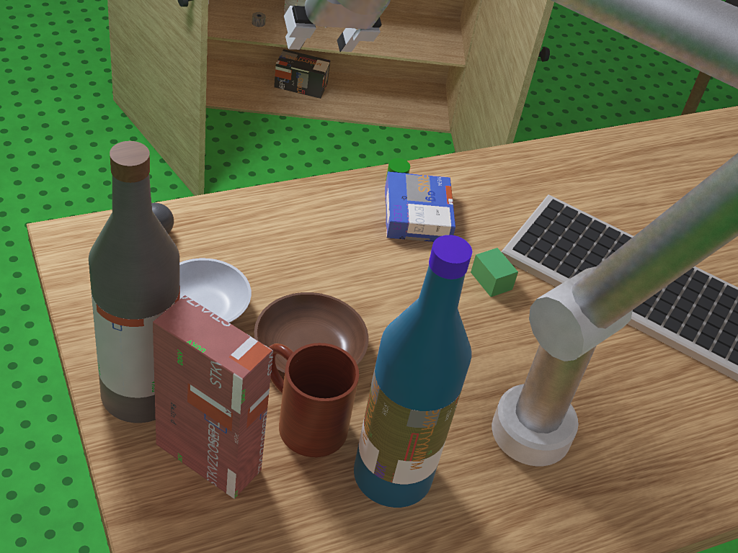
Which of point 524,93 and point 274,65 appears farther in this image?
point 274,65

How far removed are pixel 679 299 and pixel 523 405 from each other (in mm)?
295

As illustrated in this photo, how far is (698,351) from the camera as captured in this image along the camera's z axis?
113.0 centimetres

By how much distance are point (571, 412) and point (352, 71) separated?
5.844ft

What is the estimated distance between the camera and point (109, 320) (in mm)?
887

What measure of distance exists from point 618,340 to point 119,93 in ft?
5.307

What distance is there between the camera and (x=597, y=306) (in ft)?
2.802

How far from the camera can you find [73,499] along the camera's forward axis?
67.95 inches

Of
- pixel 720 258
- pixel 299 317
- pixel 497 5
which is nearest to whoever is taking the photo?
pixel 299 317

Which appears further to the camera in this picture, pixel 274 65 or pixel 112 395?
pixel 274 65

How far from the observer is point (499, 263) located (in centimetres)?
116.0

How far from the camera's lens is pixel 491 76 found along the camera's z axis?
2186 millimetres

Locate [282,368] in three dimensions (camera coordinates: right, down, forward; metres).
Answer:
(-0.086, 0.092, 1.039)

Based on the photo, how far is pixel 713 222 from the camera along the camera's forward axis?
28.70 inches

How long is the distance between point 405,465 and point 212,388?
0.186 meters

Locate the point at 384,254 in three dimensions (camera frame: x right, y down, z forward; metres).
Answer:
(0.018, -0.025, 1.190)

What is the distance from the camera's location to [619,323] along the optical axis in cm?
89.9
